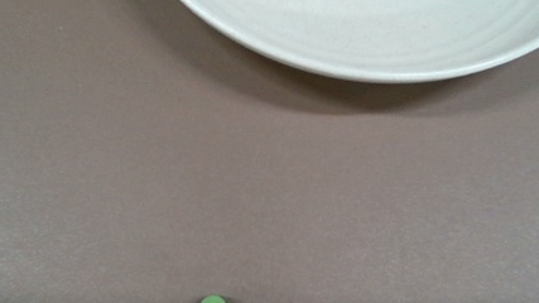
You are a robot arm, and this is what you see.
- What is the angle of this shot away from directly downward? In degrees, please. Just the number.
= 18
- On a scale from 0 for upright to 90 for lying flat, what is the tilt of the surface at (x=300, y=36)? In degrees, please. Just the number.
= 68
